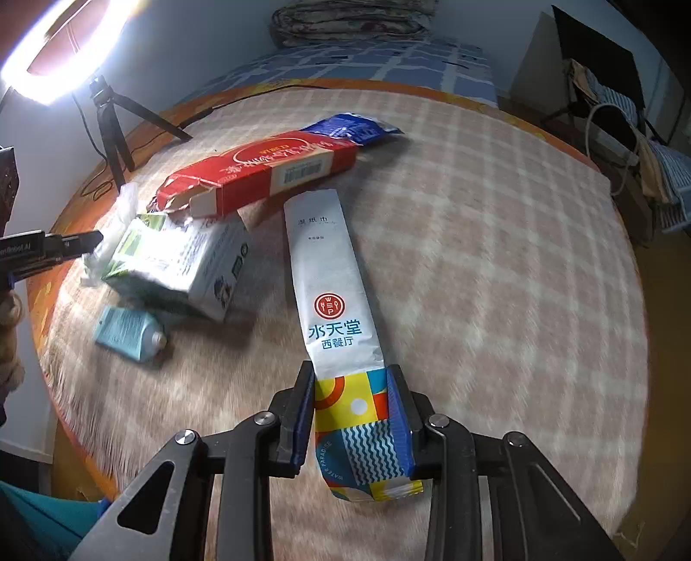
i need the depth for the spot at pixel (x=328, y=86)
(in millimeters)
approximately 341 millimeters
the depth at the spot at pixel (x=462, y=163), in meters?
approximately 0.213 meters
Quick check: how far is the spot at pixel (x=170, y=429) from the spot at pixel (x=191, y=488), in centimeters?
approximately 11.8 centimeters
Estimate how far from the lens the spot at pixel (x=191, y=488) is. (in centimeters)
approximately 4.6 centimeters
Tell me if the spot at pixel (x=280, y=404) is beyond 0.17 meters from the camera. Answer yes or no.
no
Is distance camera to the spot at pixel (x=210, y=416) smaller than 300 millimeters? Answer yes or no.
yes
